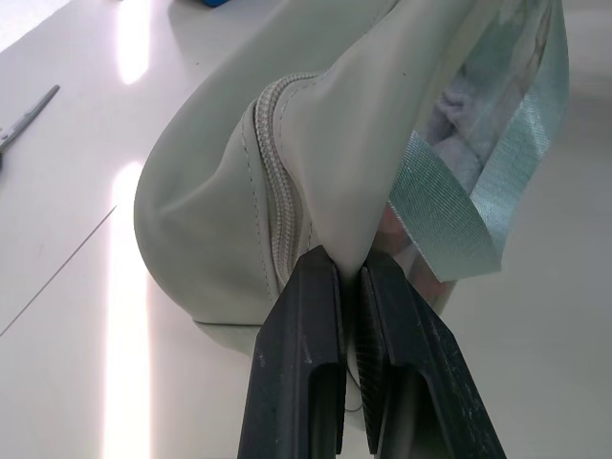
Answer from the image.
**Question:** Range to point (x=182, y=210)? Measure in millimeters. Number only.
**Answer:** 111

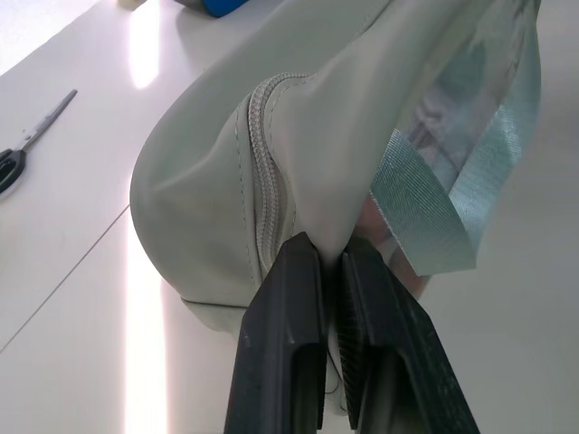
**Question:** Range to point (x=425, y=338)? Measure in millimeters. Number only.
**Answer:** 64

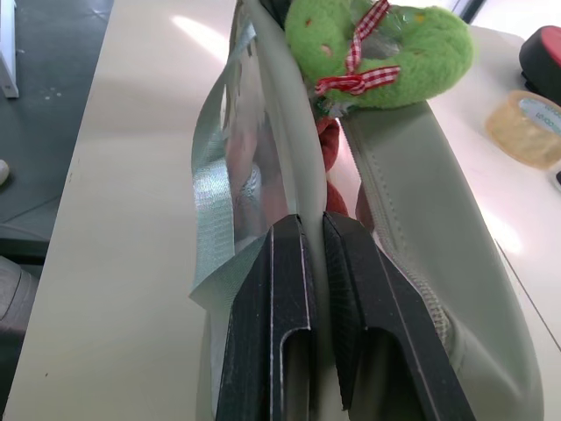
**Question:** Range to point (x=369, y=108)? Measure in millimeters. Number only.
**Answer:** 137

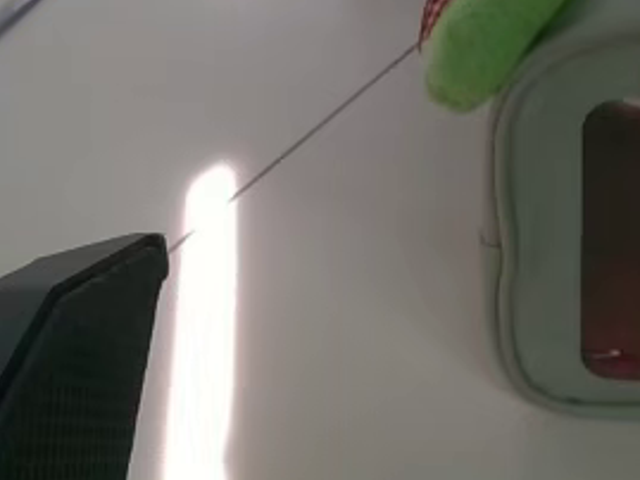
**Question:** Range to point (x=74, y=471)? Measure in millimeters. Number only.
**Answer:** 78

